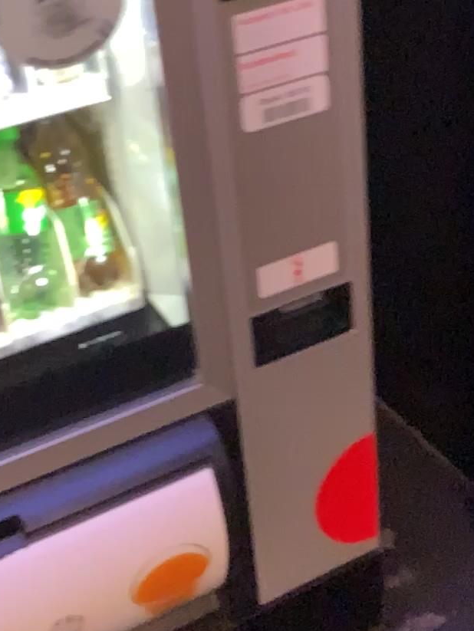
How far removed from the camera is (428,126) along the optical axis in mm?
1727

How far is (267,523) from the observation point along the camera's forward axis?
149 centimetres

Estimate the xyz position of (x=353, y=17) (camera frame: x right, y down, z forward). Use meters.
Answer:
(0.12, -0.30, 1.24)

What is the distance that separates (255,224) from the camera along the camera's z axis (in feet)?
4.21

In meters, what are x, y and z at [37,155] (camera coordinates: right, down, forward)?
(-0.24, -0.19, 1.50)

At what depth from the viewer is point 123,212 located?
4.76ft

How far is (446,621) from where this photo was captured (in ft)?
5.67

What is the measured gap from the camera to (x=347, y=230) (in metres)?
1.34

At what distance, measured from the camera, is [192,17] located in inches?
44.2

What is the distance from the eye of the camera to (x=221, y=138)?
1208 mm

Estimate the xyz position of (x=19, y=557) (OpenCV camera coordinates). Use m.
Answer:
(-0.21, 0.24, 1.26)

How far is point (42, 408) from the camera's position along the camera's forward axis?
129 centimetres
